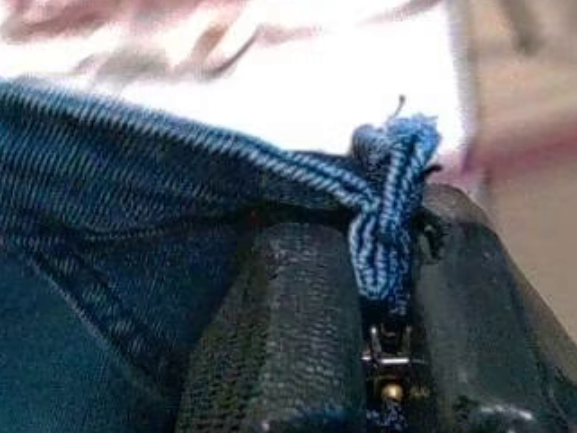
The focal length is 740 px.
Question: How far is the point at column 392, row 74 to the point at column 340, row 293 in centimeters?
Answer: 35.8 centimetres.

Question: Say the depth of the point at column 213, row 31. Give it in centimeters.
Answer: 50.0 centimetres.

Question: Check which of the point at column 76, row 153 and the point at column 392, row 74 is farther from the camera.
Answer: The point at column 392, row 74.

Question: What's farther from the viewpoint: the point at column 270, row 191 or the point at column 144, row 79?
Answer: The point at column 144, row 79.

